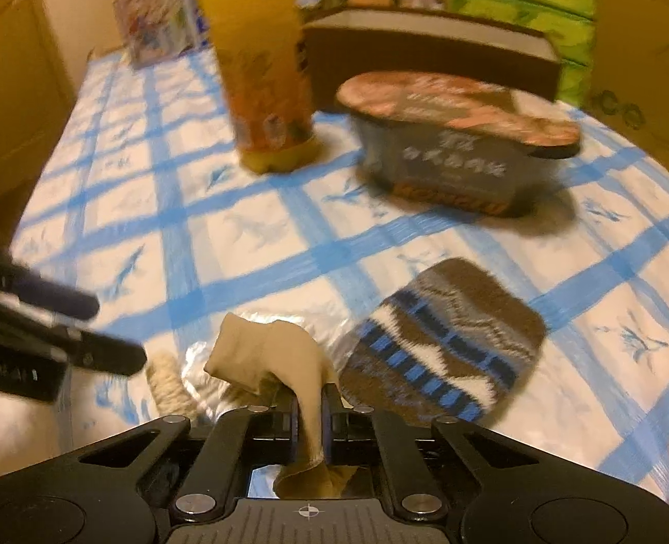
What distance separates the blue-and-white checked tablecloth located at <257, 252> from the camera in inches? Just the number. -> 11.5
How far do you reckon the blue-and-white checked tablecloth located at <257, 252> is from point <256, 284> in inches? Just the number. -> 1.3
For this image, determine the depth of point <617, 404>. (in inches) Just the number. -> 7.3
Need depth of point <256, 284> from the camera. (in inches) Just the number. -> 10.6
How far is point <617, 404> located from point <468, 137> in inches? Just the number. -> 8.1
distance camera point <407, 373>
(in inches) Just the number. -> 7.5
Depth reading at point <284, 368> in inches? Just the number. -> 5.1
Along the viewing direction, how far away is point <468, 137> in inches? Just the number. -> 10.0
